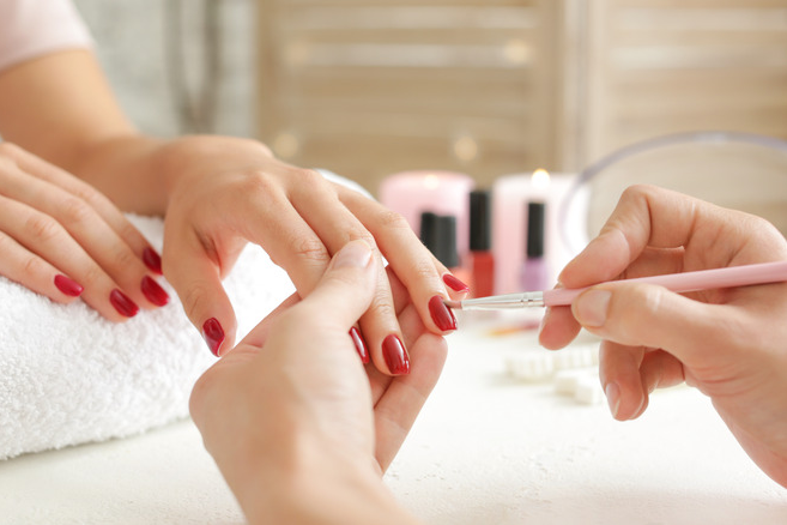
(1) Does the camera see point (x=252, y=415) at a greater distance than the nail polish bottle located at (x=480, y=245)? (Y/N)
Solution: N
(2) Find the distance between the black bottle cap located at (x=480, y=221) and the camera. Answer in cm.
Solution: 81.5 cm
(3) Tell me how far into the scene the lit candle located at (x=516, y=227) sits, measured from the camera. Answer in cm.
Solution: 85.2 cm
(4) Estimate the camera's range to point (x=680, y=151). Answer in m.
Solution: 0.834 m
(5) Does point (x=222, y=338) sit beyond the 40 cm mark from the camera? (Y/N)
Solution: Y
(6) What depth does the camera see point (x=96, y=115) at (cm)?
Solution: 79.8 cm
